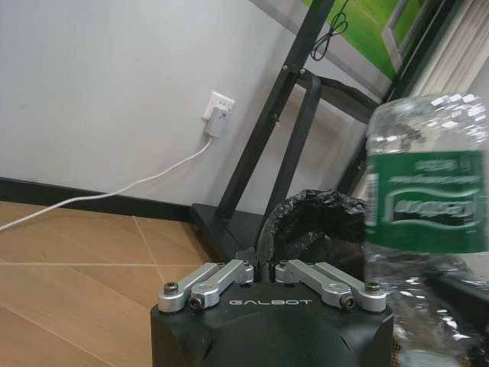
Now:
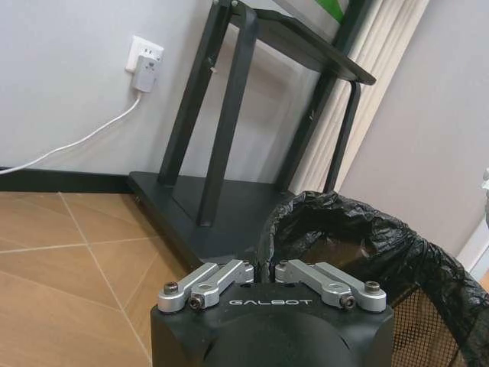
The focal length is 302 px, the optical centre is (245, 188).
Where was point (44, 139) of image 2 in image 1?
[131, 171]
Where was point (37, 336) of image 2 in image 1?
[124, 339]
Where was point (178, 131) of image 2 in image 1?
[240, 172]
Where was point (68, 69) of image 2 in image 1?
[158, 116]
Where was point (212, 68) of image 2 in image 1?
[276, 120]
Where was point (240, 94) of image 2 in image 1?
[300, 147]
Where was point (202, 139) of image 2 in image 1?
[257, 179]
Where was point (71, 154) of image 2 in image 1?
[148, 184]
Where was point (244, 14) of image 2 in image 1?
[310, 81]
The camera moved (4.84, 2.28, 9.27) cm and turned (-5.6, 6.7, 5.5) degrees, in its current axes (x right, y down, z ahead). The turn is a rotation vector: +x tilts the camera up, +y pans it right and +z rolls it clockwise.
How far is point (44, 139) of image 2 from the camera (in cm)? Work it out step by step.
Same point in image 1: (131, 171)
Lens distortion: small
Without the rotation = (131, 171) rotated by (5.6, -6.7, -5.5) degrees = (85, 153)
Shift in x = 85 - 44 = 41 px
Pixels from centre = 85 - 245 = -160 px
Depth = (focal length · move right - pixels from centre · move ahead) / shift = (302 · 4.84 - (-160) · 9.27) / 41 = (1461.68 - (-1483.2)) / 41 = 2944.88 / 41 = 71.8 cm
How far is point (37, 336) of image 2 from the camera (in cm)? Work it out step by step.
Same point in image 1: (124, 339)
Lens distortion: small
Without the rotation = (124, 339) rotated by (5.6, -6.7, -5.5) degrees = (102, 323)
Shift in x = 102 - 37 = 65 px
Pixels from centre = 102 - 245 = -143 px
Depth = (focal length · move right - pixels from centre · move ahead) / shift = (302 · 4.84 - (-143) · 9.27) / 65 = (1461.68 - (-1325.61)) / 65 = 2787.29 / 65 = 42.9 cm
